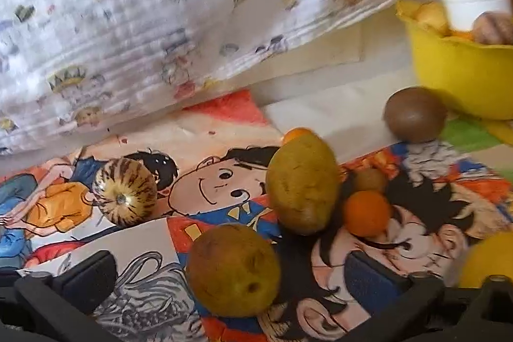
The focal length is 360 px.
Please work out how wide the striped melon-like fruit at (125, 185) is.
About 47 mm.

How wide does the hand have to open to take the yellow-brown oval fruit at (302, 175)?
About 51 mm.

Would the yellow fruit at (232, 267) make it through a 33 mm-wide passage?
No.

